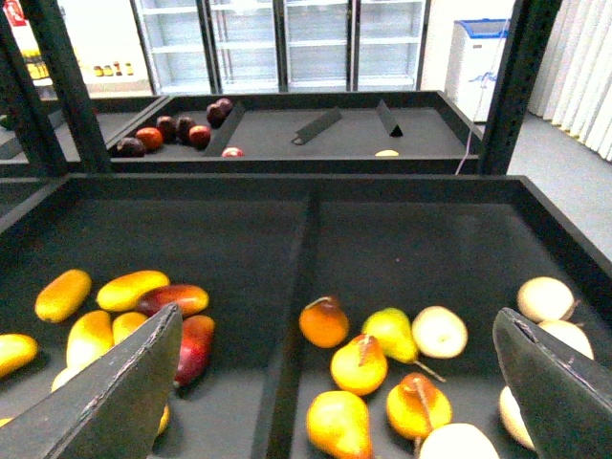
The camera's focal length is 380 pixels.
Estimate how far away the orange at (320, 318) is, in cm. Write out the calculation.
Actual size ≈ 7.3 cm
Opposite edges: (312, 303), (336, 345)
Size in pixels = √((336 - 312)² + (345 - 303)²) = 48 px
Depth = focal length · actual size / size in pixels = 380 · 7.3 / 48 = 57.8 cm
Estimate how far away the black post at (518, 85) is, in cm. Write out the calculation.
Actual size ≈ 7.8 cm
Opposite edges: (497, 79), (532, 90)
Size in pixels = √((532 - 497)² + (90 - 79)²) = 37 px
Depth = focal length · actual size / size in pixels = 380 · 7.8 / 37 = 80.1 cm
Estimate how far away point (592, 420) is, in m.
0.070
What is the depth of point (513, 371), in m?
0.092
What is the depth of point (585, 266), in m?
0.681
